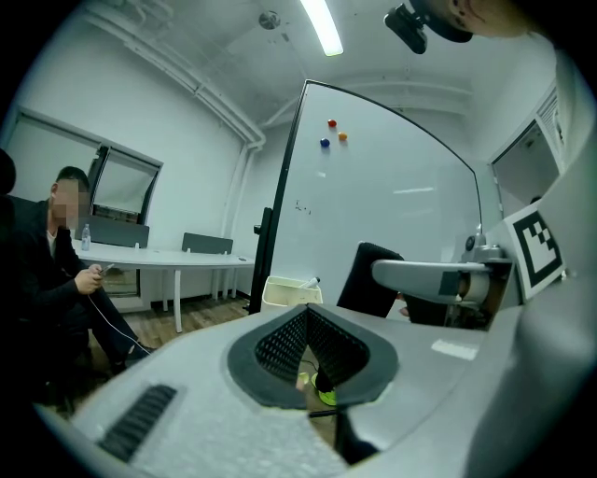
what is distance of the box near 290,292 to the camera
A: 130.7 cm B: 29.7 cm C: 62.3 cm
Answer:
B
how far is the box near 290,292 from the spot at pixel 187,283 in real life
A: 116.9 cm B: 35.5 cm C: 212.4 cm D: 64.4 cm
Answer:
C
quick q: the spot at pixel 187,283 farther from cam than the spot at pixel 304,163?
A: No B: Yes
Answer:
B
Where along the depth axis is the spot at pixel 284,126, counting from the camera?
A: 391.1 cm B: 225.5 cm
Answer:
B
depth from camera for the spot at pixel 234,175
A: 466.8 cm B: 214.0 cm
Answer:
B
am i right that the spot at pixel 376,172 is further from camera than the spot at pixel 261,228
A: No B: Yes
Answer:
B
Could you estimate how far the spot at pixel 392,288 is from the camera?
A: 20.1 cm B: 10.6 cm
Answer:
B
